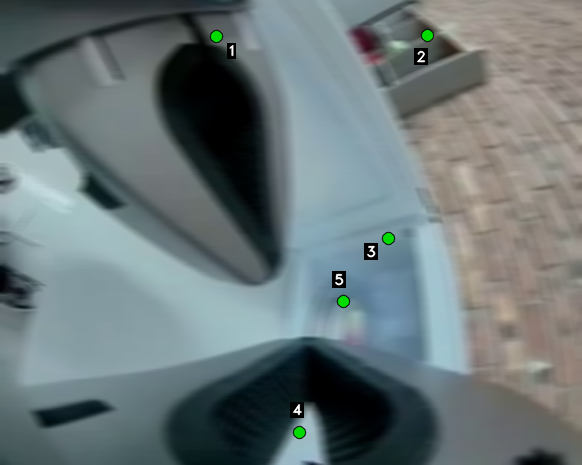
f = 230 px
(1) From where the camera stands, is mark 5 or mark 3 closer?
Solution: Mark 3.
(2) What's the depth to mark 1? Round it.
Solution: ~6 cm.
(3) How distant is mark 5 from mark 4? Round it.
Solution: ~22 cm.
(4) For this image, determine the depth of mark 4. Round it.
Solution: ~25 cm.
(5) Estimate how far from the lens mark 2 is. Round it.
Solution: ~71 cm.
